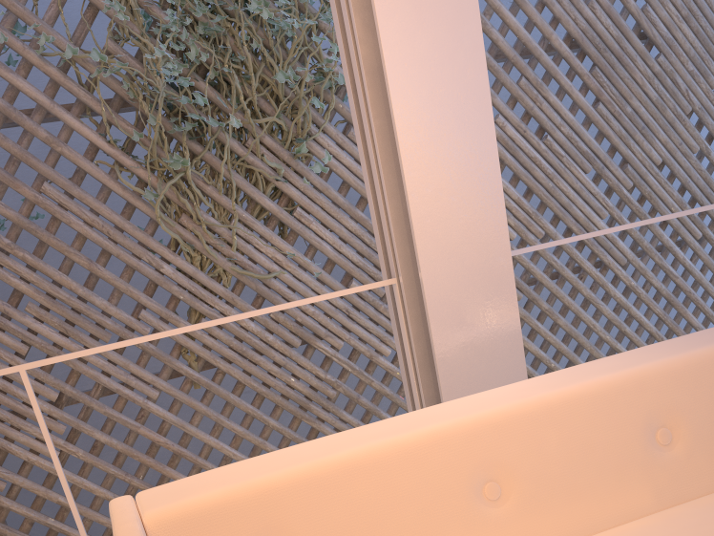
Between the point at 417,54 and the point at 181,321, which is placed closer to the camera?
the point at 417,54

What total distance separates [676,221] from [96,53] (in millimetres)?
2277

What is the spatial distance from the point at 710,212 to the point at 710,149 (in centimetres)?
24

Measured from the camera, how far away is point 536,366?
3270 mm

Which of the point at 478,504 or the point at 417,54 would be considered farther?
the point at 417,54

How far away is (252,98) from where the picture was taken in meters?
2.76

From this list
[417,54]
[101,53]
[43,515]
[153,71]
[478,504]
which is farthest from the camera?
[153,71]

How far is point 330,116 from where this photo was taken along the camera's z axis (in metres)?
2.97

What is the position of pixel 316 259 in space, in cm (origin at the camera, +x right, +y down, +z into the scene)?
(-20, -3, 428)

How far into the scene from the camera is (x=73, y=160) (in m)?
2.56

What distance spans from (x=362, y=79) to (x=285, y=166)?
1542 millimetres

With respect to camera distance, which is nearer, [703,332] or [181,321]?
[703,332]

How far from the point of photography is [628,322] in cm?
348

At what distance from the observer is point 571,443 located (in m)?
0.84

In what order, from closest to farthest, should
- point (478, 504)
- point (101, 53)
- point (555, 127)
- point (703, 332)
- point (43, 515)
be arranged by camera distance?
1. point (478, 504)
2. point (703, 332)
3. point (43, 515)
4. point (101, 53)
5. point (555, 127)

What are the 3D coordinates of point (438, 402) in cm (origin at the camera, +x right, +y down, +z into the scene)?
(13, 21, 130)

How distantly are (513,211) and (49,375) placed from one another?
1.75 m

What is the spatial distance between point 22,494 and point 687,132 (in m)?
3.35

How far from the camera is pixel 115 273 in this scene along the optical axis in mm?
3969

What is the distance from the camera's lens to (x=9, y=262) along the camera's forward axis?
245 cm

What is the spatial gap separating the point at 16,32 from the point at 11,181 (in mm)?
417

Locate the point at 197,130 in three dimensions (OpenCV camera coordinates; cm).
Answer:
(-48, -38, 273)

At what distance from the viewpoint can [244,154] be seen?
2.77 meters
